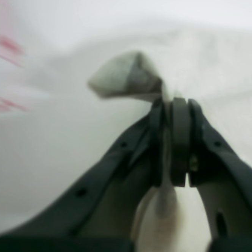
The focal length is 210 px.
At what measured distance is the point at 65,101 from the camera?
6.91 inches

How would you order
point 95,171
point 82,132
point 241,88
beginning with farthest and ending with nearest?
point 82,132, point 241,88, point 95,171

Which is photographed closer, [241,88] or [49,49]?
[241,88]

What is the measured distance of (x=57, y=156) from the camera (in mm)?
179

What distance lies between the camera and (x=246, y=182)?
0.191ft

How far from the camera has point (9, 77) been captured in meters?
0.185

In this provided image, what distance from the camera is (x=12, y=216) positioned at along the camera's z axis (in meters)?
0.190

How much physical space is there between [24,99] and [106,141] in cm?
7.3

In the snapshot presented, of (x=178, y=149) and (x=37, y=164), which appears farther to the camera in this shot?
(x=37, y=164)

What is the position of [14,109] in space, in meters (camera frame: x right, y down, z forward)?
(-0.085, -0.013, 0.185)

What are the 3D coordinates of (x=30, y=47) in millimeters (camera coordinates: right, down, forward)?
(-72, -61, 179)

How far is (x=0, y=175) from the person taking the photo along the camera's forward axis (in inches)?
7.52

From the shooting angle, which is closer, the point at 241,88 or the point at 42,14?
the point at 241,88

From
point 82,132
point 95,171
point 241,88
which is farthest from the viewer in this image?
point 82,132

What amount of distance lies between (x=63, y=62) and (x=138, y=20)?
0.219ft

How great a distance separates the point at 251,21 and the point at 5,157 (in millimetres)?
221

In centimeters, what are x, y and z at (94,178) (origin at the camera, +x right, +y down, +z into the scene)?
(-1.0, 1.7, 7.2)

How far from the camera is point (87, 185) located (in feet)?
0.228

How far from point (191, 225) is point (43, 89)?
0.498ft

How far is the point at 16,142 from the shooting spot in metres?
0.186

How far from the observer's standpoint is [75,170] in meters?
0.176

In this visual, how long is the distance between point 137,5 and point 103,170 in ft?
0.448

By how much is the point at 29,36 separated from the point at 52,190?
12.1 cm
